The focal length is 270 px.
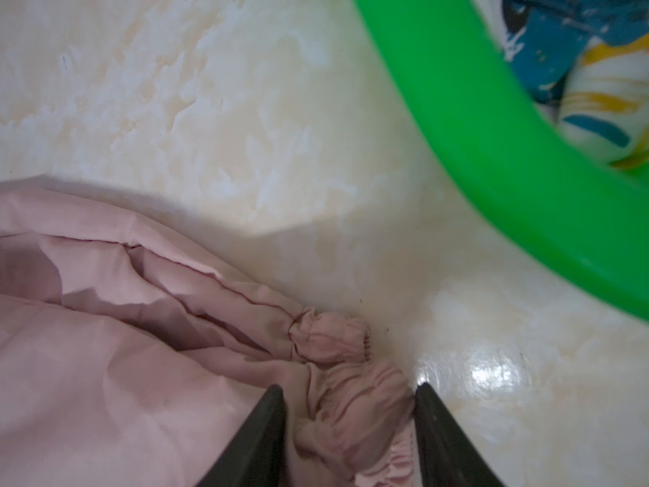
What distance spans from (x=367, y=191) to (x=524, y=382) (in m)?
0.12

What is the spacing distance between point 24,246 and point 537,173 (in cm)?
28.2

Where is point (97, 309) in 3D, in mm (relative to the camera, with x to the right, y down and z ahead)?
(-137, 37, 179)

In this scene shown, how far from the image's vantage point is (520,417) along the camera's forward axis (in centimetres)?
12.8

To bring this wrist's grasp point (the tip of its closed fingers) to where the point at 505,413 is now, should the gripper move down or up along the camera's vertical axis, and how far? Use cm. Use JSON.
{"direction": "down", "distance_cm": 3.0}

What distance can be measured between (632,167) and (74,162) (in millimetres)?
312

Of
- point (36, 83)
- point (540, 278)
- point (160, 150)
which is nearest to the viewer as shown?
point (540, 278)

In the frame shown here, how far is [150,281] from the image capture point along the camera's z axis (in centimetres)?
17.2

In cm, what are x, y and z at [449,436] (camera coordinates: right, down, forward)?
(3.2, 4.6, 6.7)

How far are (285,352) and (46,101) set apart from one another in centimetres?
24.6

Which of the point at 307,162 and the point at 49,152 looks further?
the point at 49,152

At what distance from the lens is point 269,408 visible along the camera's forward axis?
82 millimetres

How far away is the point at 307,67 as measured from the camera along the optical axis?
5.75 inches

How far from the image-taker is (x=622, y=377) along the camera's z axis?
0.11 meters

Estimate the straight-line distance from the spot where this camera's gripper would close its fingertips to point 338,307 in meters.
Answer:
0.06

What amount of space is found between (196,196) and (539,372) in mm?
210

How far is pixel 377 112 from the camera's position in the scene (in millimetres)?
136

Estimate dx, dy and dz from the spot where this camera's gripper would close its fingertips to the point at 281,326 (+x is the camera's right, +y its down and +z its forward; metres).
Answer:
(-0.030, -0.009, 0.055)

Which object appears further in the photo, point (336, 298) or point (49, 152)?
point (49, 152)

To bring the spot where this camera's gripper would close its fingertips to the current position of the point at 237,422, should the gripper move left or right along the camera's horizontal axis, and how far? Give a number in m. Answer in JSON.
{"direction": "left", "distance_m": 0.045}

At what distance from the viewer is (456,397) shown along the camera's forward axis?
138 mm

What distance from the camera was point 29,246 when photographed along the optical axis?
0.20 meters

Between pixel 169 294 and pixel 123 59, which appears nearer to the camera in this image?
pixel 169 294

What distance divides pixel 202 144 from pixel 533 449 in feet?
0.79

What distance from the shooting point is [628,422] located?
0.11 metres

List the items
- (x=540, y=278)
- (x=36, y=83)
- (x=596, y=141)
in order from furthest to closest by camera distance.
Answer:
(x=36, y=83) → (x=540, y=278) → (x=596, y=141)

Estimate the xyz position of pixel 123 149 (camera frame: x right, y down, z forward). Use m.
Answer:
(-0.134, -0.059, 0.196)
